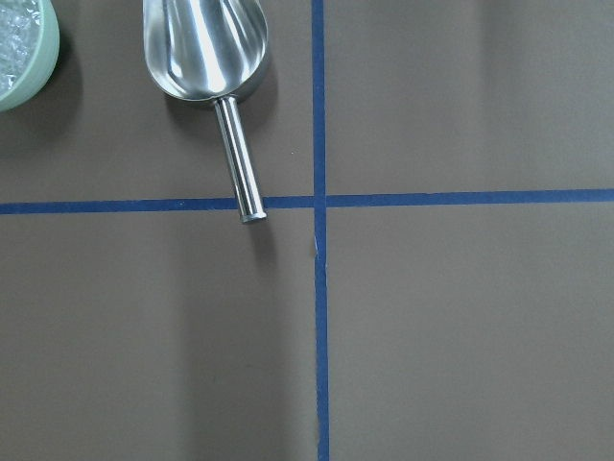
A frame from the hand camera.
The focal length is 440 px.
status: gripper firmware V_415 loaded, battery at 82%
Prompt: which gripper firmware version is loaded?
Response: V_415

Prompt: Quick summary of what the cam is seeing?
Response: A shiny metal scoop lies on a grey surface divided by blue lines, with part of a pale green round container holding clear, ice-like pieces at the top left.

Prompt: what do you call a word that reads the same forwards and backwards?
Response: It's called a palindrome, like "level".

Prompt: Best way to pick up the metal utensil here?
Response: Grip it firmly around the handle, since the smooth metal could slip.

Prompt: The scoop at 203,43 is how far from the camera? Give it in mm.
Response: around 351 millimetres

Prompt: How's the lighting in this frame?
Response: Fairly dim, with soft shadows

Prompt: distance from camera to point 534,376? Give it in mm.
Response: around 360 millimetres

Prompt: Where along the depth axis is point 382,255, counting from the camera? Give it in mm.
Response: around 368 millimetres

